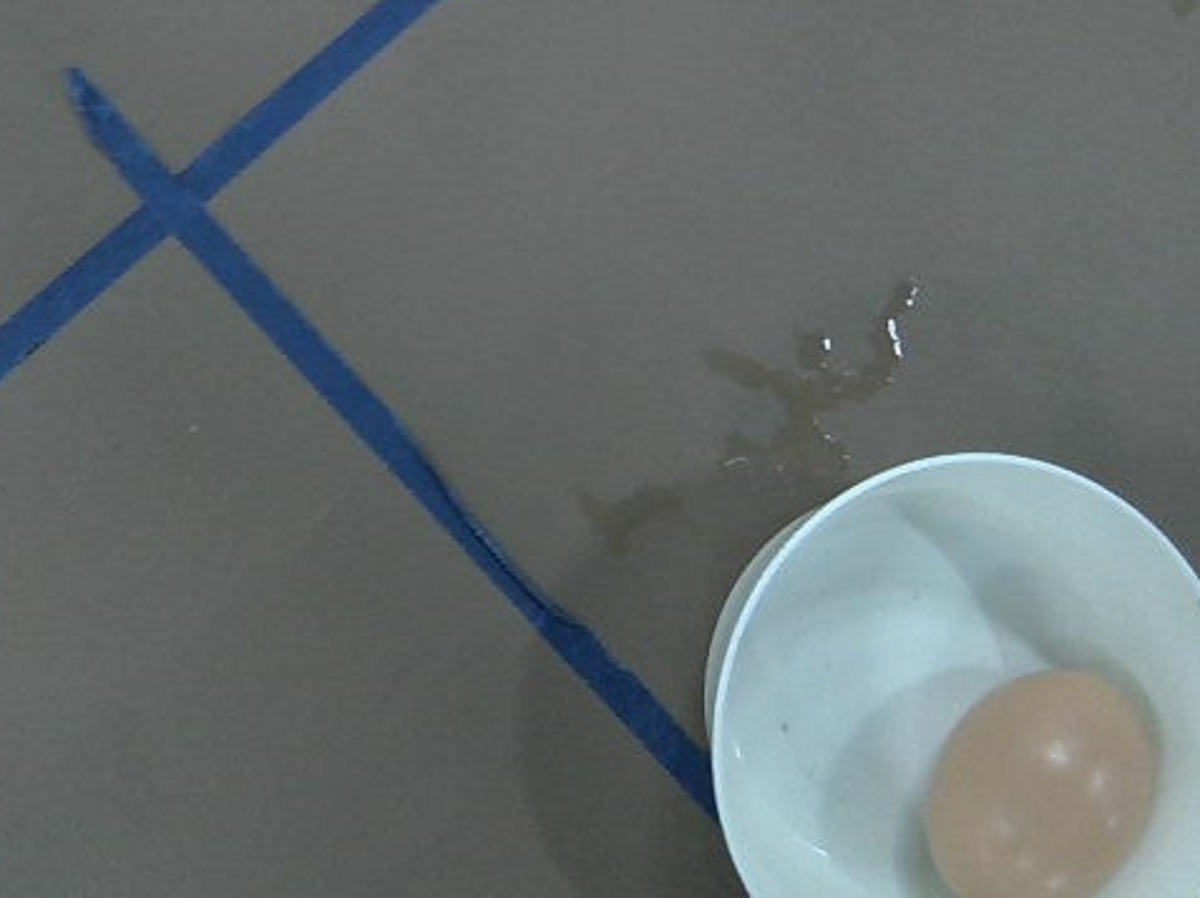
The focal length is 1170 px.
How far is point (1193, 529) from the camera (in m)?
0.307
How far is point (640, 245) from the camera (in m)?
0.298
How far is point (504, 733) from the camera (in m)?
0.281
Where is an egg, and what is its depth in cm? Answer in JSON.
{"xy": [1045, 778], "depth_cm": 26.3}
